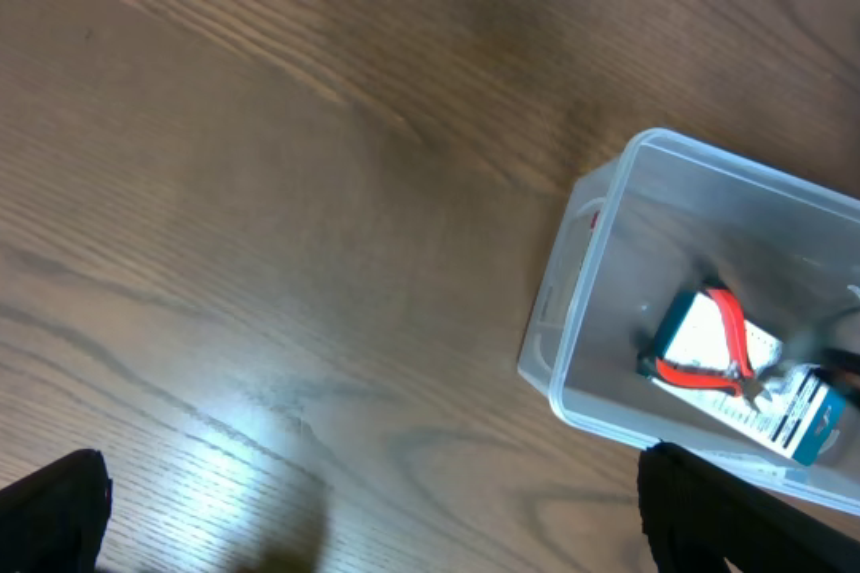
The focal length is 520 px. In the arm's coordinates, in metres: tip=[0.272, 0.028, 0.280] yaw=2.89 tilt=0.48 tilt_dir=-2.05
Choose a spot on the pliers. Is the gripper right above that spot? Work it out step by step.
Pliers: at (734, 381)
Spot straight below the gripper: (343, 337)
Gap right in the image ≈ 0.290 m
Gap up in the image ≈ -0.031 m
Image right, in the arm's axes = (cos(yaw), sin(yaw)) = (cos(2.89), sin(2.89)) = (-0.969, 0.249)
Image up, in the arm's axes = (-sin(yaw), cos(yaw)) = (-0.249, -0.969)
Move = gap right * image right + gap up * image up = 0.290 * (-0.969, 0.249) + (-0.031) * (-0.249, -0.969) = (-0.273, 0.102) m
New position = tip + move = (0.272, 0.028) + (-0.273, 0.102) = (-0.001, 0.130) m
Distance to move = sqrt((-0.273)^2 + 0.102^2) = 0.291 m
Lined up (within 0.02 m)? 0.291 >= 0.02, so no
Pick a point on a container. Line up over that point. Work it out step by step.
Container: at (682, 204)
Spot straight below the gripper: (343, 337)
Gap right in the image ≈ 0.258 m
Gap up in the image ≈ 0.102 m
Image right, in the arm's axes = (cos(yaw), sin(yaw)) = (cos(2.89), sin(2.89)) = (-0.969, 0.249)
Image up, in the arm's axes = (-sin(yaw), cos(yaw)) = (-0.249, -0.969)
Move = gap right * image right + gap up * image up = 0.258 * (-0.969, 0.249) + 0.102 * (-0.249, -0.969) = (-0.275, -0.035) m
New position = tip + move = (0.272, 0.028) + (-0.275, -0.035) = (-0.003, -0.007) m
Distance to move = sqrt((-0.275)^2 + (-0.035)^2) = 0.277 m
Lined up to begin with (within 0.02 m)? 0.277 >= 0.02, so no
